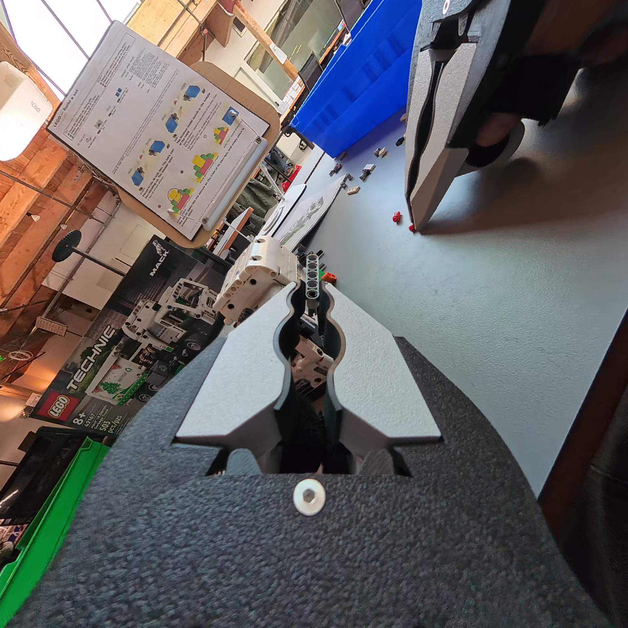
Give me the range from the camera to the instruction board at pixel [163, 129]. Tell me briefly.
Somewhere near 55.2 centimetres.
Give me the range from the camera to the blue bin at pixel [357, 85]. Tell me briefly.
Somewhere near 36.8 centimetres.
Give me the range from the camera to the green bin at pixel [44, 527]. Tell me briefly.
Somewhere near 30.5 centimetres.
Give me the range from the camera to the grey holed beam at pixel [312, 276]. Tell me briefly.
Somewhere near 15.2 centimetres.
Give me the range from the camera to the spot at pixel [452, 315]. Tell me briefly.
Somewhere near 14.6 centimetres.
Give me the range from the camera to the spot at pixel [412, 101]. Tell me briefly.
Somewhere near 17.6 centimetres.
how far away is the spot at pixel [412, 101] from the spot at pixel [46, 42]
Tell me briefly.
They're about 655.4 centimetres apart.
Which is at less depth: the spot at pixel [524, 313] or the spot at pixel [46, 42]? Tell me briefly.
Pretty sure it's the spot at pixel [524, 313].
